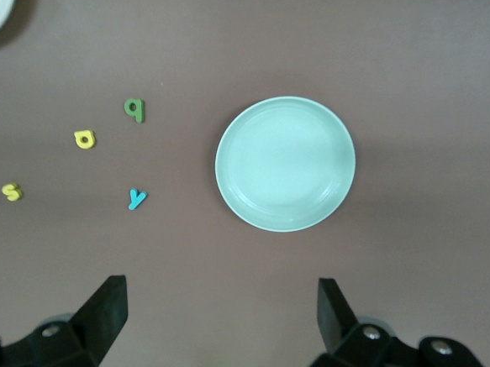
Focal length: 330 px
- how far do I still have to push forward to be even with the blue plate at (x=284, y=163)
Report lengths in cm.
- 32.3 centimetres
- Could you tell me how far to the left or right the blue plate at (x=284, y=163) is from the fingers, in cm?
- 7.0 centimetres to the right
